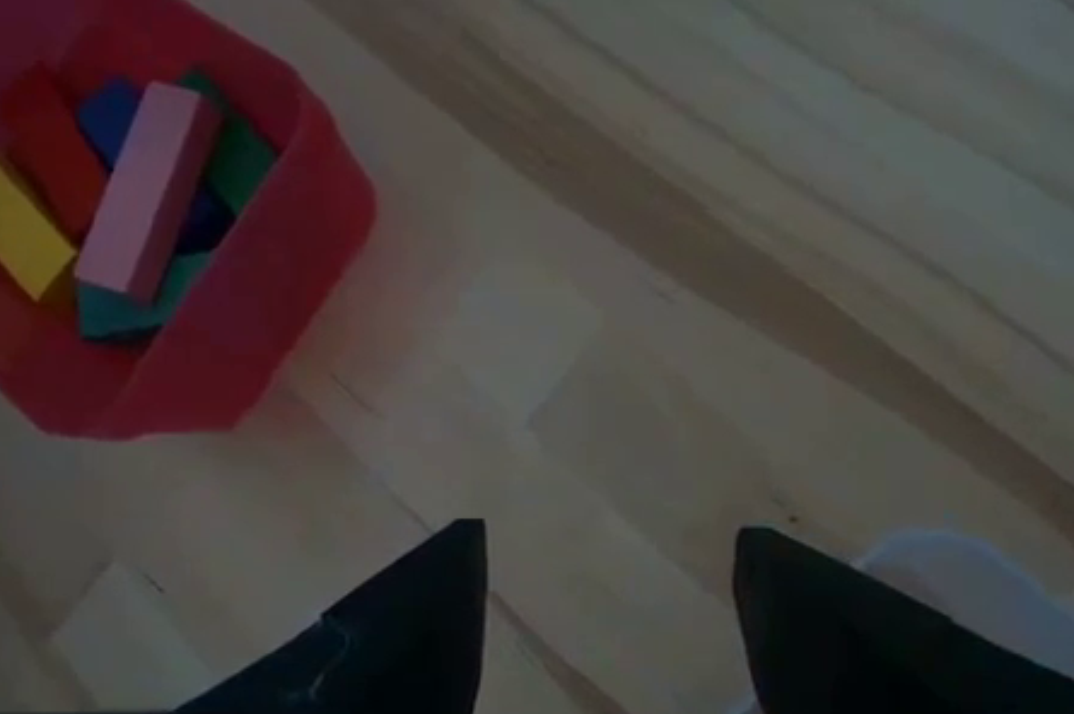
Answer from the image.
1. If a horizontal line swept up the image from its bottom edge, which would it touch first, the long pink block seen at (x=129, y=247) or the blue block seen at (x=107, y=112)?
the long pink block
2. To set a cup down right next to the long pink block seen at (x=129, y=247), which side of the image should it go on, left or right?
left
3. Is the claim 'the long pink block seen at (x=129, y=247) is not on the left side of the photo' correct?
no
